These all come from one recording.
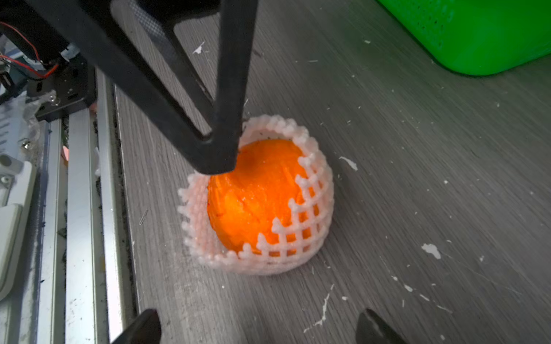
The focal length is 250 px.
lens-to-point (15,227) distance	175 millimetres
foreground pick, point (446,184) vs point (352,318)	point (352,318)
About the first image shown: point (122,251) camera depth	179 millimetres
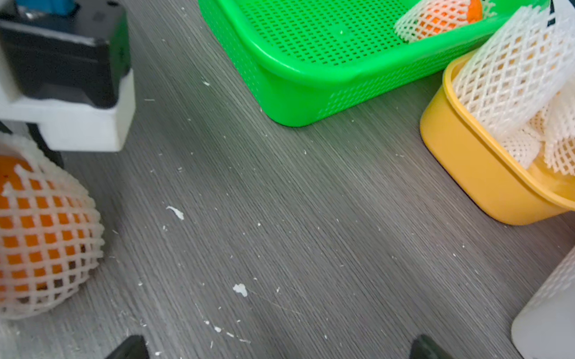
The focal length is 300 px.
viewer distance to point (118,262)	211 millimetres
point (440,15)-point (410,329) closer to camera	point (410,329)
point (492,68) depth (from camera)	252 millimetres
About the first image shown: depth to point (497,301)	143 millimetres
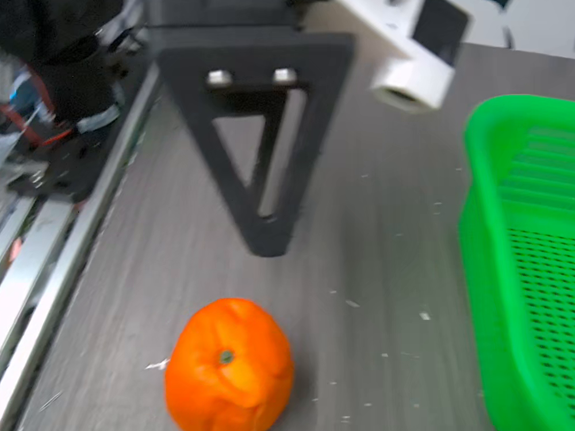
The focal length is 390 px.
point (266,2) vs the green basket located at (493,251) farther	the green basket located at (493,251)
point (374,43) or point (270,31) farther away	point (374,43)
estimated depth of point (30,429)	229 millimetres
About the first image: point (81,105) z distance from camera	249 millimetres
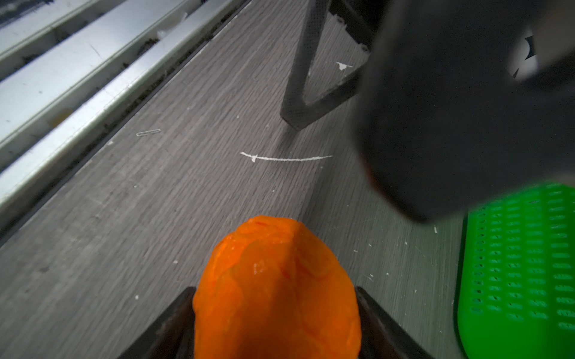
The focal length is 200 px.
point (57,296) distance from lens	91 millimetres
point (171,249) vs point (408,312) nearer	point (171,249)
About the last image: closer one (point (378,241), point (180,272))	point (180,272)
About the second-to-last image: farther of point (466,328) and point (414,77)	point (466,328)
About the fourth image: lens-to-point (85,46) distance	119 millimetres
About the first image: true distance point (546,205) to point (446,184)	56 millimetres
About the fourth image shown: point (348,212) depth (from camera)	163 millimetres
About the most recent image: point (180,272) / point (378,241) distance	149 millimetres
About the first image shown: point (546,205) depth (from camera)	165 millimetres
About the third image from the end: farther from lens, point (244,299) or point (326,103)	point (326,103)
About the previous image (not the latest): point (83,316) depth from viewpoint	274 millimetres
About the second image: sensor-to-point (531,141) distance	312 millimetres
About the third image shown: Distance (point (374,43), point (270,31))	77 millimetres
